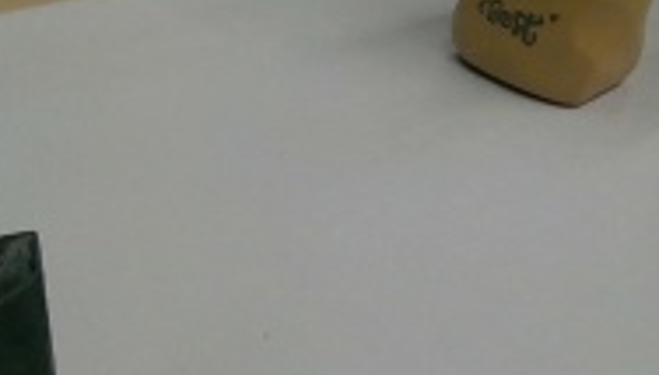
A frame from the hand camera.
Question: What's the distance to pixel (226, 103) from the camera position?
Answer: The camera is 317 millimeters from pixel (226, 103).

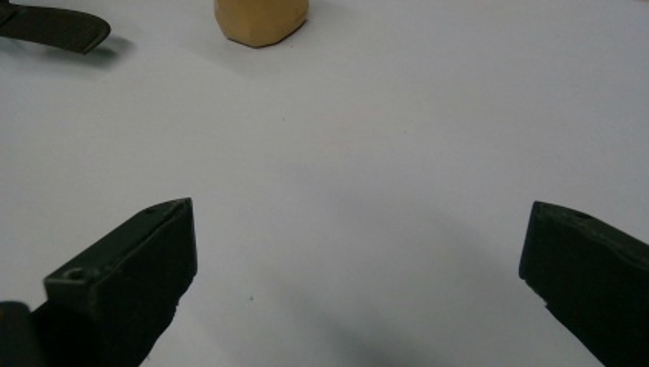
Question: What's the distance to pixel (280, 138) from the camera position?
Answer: The camera is 220 millimeters from pixel (280, 138).

